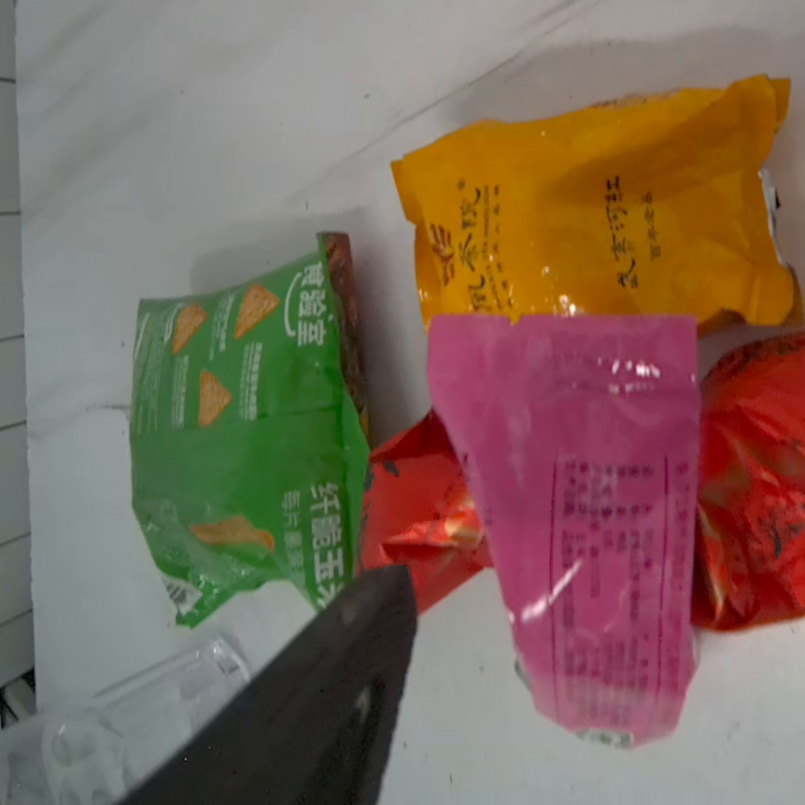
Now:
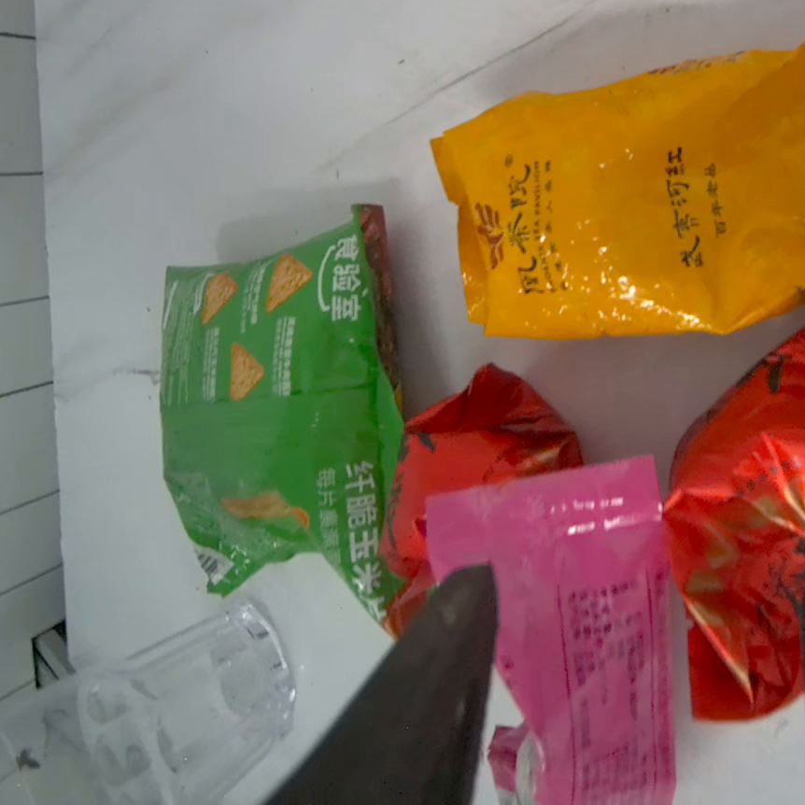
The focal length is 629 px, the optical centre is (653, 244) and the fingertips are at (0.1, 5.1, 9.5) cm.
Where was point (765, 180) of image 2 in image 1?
[696, 208]
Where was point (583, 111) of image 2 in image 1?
[530, 139]
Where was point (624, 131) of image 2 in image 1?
[567, 159]
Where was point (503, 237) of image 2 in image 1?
[455, 256]
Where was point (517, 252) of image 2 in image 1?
[467, 270]
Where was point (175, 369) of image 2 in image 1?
[144, 398]
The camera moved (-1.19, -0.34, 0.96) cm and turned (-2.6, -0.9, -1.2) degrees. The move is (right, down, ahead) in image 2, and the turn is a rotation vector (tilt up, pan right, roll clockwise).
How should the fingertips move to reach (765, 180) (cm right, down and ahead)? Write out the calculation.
In image 1: (696, 208)
Lens distortion: small
Corrected for the turn = (696, 208) rotated by (2.6, 0.9, 1.2) degrees = (707, 180)
Parallax in x = 707 − 765 = -58 px
Pixels from centre = 707 − 653 = 54 px
Depth = (focal length × move right − pixels from centre × move ahead) / parallax = (629 × (-1.19) − 54 × 0.96) / (-58) = (-748.51 − 51.84) / (-58) = -800.35 / (-58) = 13.8 cm
Right of the camera = (x − centre x) × depth / focal length = (765 − 653) × 13.8 / 629 = 2.5 cm
Down from the camera = (y − centre y) × depth / focal length = (180 − 244) × 13.8 / 629 = -1.4 cm
Offset = (right, down, depth) − fingertips = (2.5, -1.4, 13.8) − (0.1, 5.1, 9.5) = (2.4, -6.5, 4.3) cm
Would the fingertips close on that exact spot? no
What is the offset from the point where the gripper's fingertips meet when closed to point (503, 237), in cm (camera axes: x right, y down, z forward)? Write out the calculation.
In image 1: (455, 256)
Lens distortion: small
Corrected for the turn = (455, 256) rotated by (2.6, 0.9, 1.2) degrees = (466, 223)
Parallax in x = 466 − 503 = -37 px
Pixels from centre = 466 − 653 = -187 px
Depth = (focal length × move right − pixels from centre × move ahead) / parallax = (629 × (-1.19) − (-187) × 0.96) / (-37) = (-748.51 − (-179.52)) / (-37) = -568.99 / (-37) = 15.4 cm
Right of the camera = (x − centre x) × depth / focal length = (503 − 653) × 15.4 / 629 = -3.7 cm
Down from the camera = (y − centre y) × depth / focal length = (237 − 244) × 15.4 / 629 = -0.2 cm
Offset = (right, down, depth) − fingertips = (-3.7, -0.2, 15.4) − (0.1, 5.1, 9.5) = (-3.8, -5.3, 5.9) cm
Would the fingertips close on that exact spot? no
